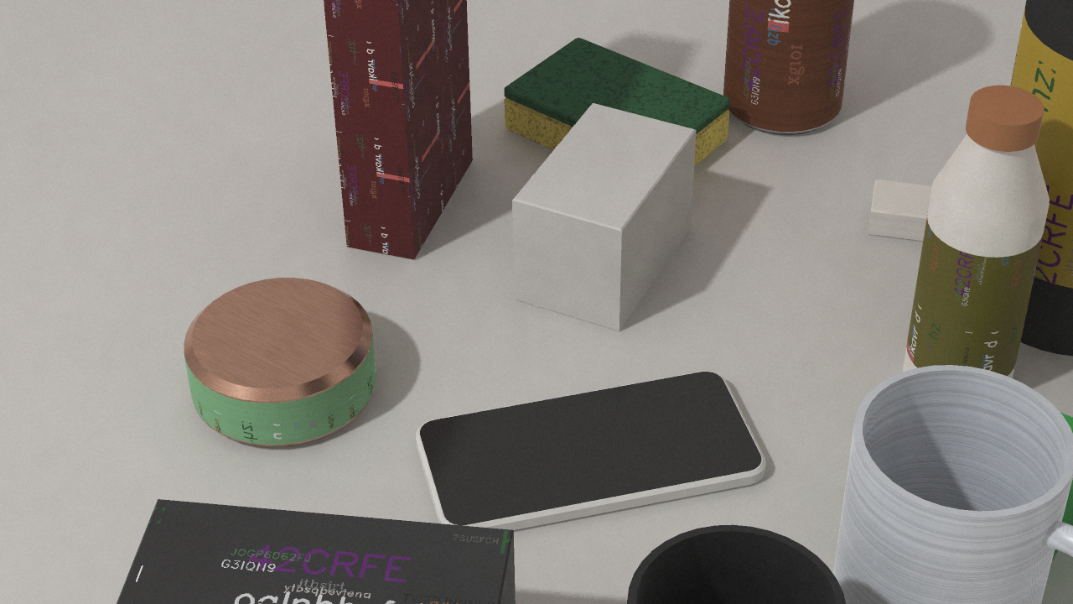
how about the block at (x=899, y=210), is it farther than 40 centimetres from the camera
yes
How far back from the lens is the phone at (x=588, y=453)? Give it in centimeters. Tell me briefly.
80.2 centimetres from the camera.
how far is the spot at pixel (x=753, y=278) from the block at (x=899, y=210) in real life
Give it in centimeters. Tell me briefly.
8.5 centimetres
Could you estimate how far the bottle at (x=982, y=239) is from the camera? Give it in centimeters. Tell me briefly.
Close to 77.1 centimetres.
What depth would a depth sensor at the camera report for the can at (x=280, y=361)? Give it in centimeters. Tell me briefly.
Estimated at 81.0 centimetres.
